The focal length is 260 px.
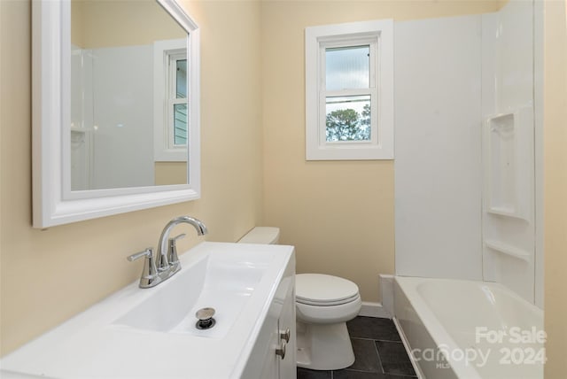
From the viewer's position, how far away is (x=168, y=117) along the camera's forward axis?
3.20 feet

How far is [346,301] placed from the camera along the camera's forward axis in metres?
1.48

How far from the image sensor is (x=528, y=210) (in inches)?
62.4

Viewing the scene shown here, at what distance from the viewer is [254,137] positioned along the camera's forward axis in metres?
2.00

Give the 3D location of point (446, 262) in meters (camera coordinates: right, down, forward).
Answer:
(1.25, 0.56, 1.99)

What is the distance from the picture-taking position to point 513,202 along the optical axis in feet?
5.62

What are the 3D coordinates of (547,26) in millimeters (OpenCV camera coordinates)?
(625, -388, 614)

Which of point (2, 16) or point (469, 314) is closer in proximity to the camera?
point (2, 16)

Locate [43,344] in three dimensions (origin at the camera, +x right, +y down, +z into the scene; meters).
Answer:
(-0.46, 0.29, 0.49)

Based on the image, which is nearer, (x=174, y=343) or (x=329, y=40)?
(x=174, y=343)

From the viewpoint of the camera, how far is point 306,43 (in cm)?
213

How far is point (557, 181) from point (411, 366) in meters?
1.41

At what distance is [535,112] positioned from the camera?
155 centimetres

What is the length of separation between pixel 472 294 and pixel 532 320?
344mm

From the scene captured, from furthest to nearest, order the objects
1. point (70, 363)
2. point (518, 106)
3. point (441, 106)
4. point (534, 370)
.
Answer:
point (441, 106)
point (518, 106)
point (534, 370)
point (70, 363)

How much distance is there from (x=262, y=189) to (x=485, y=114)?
5.83ft

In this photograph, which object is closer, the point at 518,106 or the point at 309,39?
the point at 518,106

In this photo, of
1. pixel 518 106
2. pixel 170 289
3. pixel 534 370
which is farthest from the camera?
pixel 518 106

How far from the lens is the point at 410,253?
203 centimetres

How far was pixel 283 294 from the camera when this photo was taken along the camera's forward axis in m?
0.88

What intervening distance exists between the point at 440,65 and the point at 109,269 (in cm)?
239

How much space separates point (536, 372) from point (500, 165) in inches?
49.0

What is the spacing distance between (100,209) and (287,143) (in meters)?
1.70
